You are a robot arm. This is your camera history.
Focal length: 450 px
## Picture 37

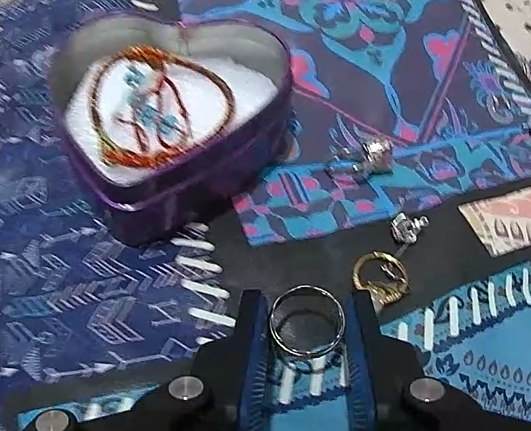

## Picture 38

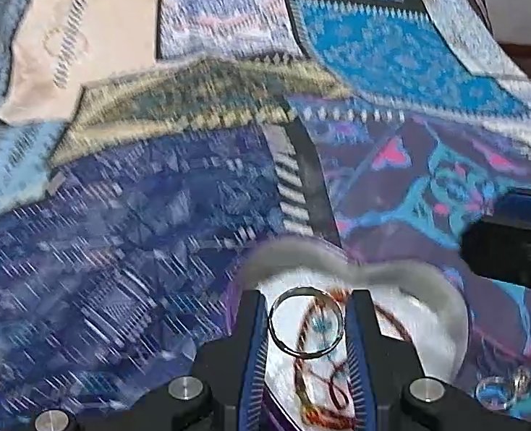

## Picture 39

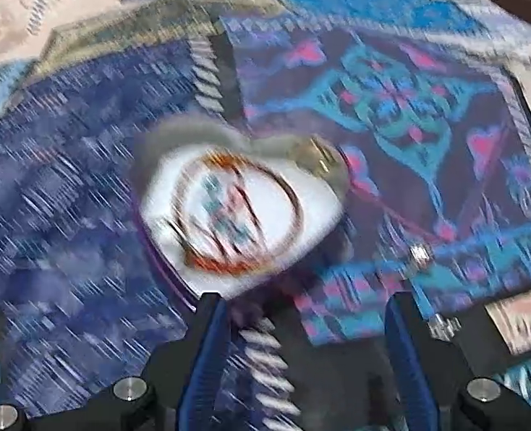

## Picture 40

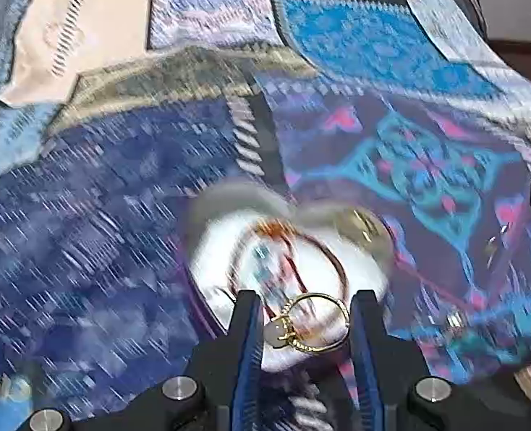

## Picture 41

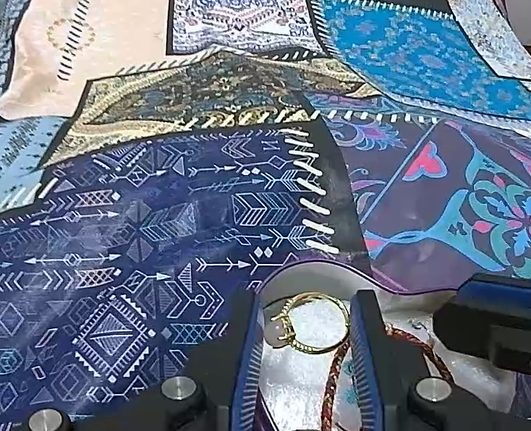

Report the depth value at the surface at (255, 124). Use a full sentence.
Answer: From the lens, the surface at (255, 124) is about 24.1 cm away.
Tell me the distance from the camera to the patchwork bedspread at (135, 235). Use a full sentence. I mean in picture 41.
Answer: The patchwork bedspread at (135, 235) has a depth from the camera of 19.0 cm.
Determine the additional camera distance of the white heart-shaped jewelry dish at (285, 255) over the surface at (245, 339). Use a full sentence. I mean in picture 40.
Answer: Taking the surface at (245, 339) as the reference, the white heart-shaped jewelry dish at (285, 255) is farther away by 10.6 cm.
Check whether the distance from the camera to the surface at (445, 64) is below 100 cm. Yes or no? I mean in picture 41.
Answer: yes
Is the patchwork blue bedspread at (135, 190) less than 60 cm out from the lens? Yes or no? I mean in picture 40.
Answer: yes
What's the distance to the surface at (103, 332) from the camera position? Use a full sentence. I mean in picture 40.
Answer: The surface at (103, 332) appears at a camera distance of 19.3 cm.
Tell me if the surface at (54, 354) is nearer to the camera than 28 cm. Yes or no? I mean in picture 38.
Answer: yes
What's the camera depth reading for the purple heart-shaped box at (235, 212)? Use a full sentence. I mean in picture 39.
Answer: The purple heart-shaped box at (235, 212) lies at roughly 19.6 cm from the camera.
